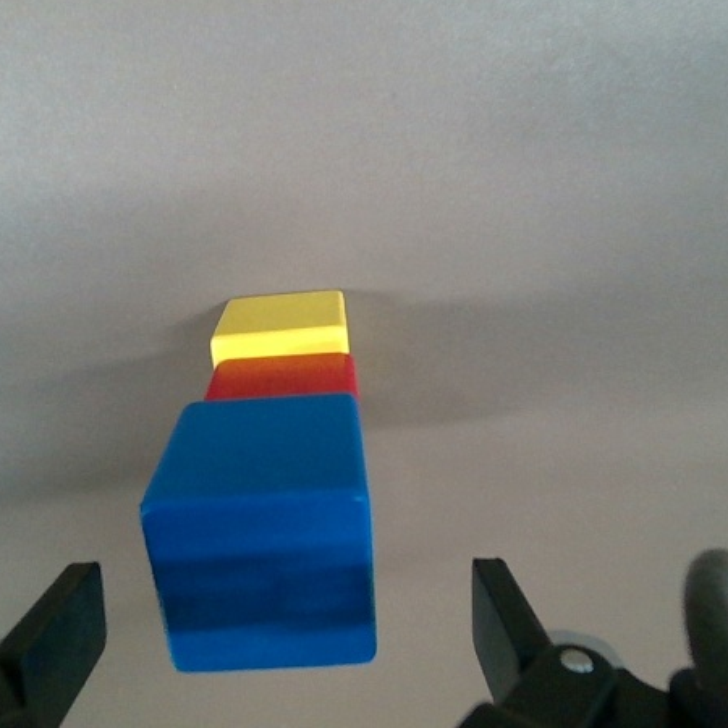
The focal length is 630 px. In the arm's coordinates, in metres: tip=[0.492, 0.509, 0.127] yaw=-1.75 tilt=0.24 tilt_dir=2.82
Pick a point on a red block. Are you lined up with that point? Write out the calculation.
Red block: at (282, 379)
Spot straight below the gripper: (287, 570)
Offset right in the image: about -0.006 m
Offset up in the image: about 0.028 m
Image right, in the arm's axes = (cos(yaw), sin(yaw)) = (cos(-1.75), sin(-1.75)) = (-0.178, -0.984)
Image up, in the arm's axes = (-sin(yaw), cos(yaw)) = (0.984, -0.178)
Move = offset right * image right + offset up * image up = -0.006 * (-0.178, -0.984) + 0.028 * (0.984, -0.178) = (0.029, 0.001) m
Goal = tip + move = (0.492, 0.509) + (0.029, 0.001) = (0.521, 0.510) m
Length of the move = sqrt(0.029^2 + 0.001^2) = 0.029 m
Lined up (within 0.02 m)? 0.029 >= 0.02, so no
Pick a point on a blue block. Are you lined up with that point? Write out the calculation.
Blue block: at (264, 534)
Spot straight below the gripper: (287, 570)
Offset right in the image: about -0.003 m
Offset up in the image: about 0.026 m
Image right, in the arm's axes = (cos(yaw), sin(yaw)) = (cos(-1.75), sin(-1.75)) = (-0.178, -0.984)
Image up, in the arm's axes = (-sin(yaw), cos(yaw)) = (0.984, -0.178)
Move = offset right * image right + offset up * image up = -0.003 * (-0.178, -0.984) + 0.026 * (0.984, -0.178) = (0.026, -0.002) m
Goal = tip + move = (0.492, 0.509) + (0.026, -0.002) = (0.518, 0.507) m
Length of the move = sqrt(0.026^2 + (-0.002)^2) = 0.026 m
Lined up (within 0.02 m)? 0.026 >= 0.02, so no
